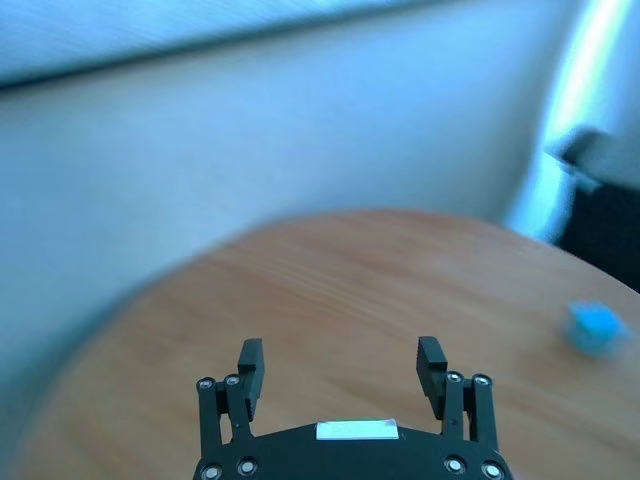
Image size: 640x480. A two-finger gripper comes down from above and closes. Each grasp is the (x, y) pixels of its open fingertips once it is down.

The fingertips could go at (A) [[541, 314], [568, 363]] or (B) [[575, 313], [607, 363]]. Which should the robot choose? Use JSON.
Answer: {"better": "B", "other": "misses"}

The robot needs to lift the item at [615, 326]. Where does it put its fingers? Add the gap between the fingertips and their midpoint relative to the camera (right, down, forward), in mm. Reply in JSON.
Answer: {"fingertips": [[553, 325], [632, 348]], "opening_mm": 61, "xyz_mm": [252, 85, 355]}

